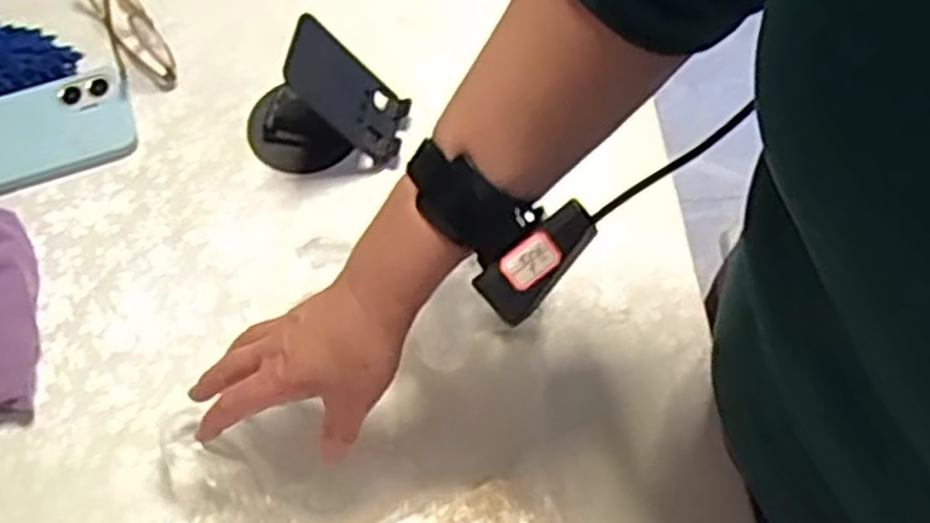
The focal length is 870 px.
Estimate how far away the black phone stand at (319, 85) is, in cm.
66.0
